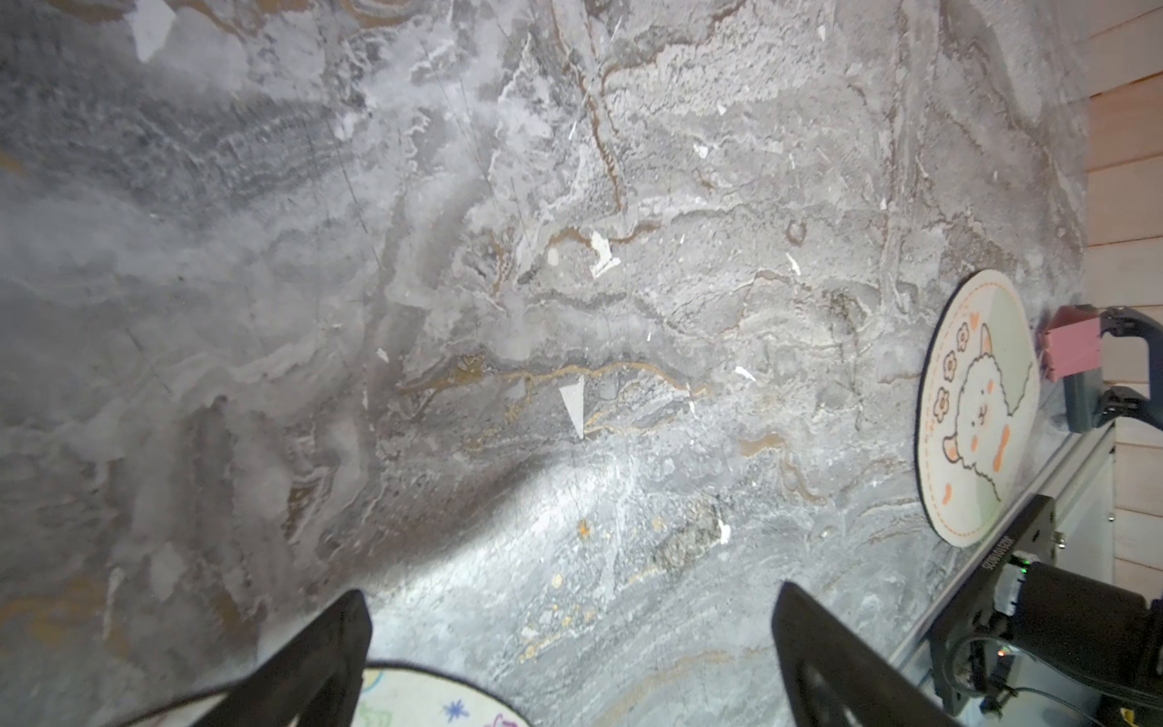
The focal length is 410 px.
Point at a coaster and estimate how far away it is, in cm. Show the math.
Location: (979, 389)
Opposite edges: (943, 539), (1008, 278)
Span in pixels = √((1008 - 943)² + (539 - 278)²) = 269 px
Physical span ≈ 17.9 cm
Distance from the camera = focal length · physical span / span in pixels = 410 · 17.9 / 269 = 27.3 cm
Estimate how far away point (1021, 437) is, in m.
0.323
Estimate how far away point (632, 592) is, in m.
0.154
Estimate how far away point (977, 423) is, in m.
0.283
